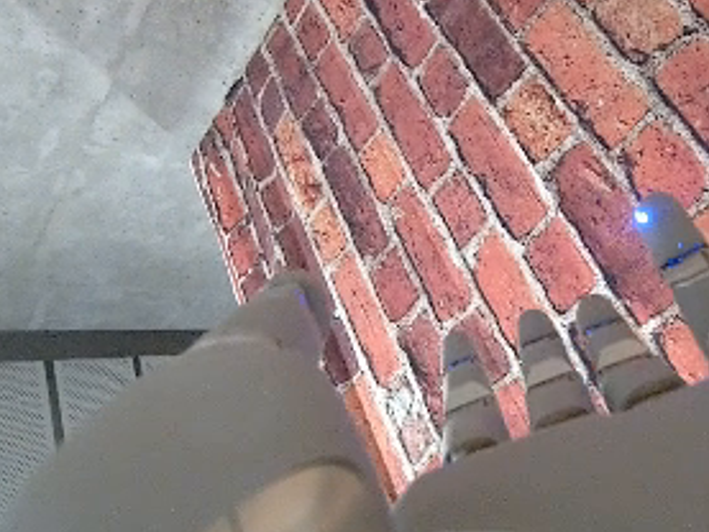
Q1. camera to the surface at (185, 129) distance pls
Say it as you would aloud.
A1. One hundred twenty-five centimetres

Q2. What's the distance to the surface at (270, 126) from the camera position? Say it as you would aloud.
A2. One hundred five centimetres

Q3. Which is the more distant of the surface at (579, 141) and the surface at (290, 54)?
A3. The surface at (290, 54)

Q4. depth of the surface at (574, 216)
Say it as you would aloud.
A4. Fifty-eight centimetres

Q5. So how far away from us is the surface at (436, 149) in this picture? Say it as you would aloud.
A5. Seventy-four centimetres

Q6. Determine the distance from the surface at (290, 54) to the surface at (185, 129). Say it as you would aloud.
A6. Thirty-three centimetres

